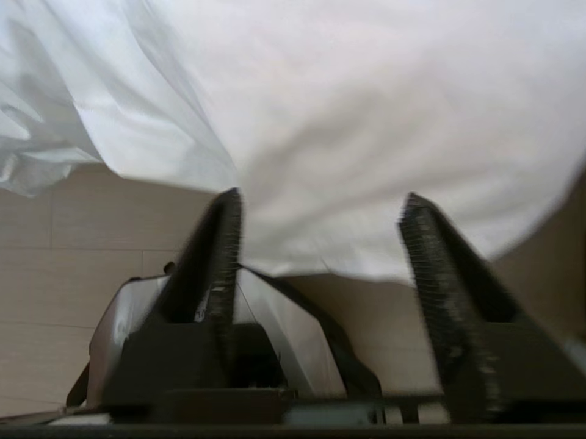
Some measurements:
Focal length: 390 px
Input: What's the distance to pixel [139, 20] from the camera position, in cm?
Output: 26.2 centimetres
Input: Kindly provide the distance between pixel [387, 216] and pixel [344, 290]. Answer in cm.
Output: 53.1 centimetres
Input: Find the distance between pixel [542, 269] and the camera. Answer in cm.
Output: 77.6 centimetres
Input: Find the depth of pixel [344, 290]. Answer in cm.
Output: 86.8 centimetres
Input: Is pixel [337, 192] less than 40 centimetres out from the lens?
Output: Yes
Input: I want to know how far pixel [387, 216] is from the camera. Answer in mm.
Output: 363 millimetres
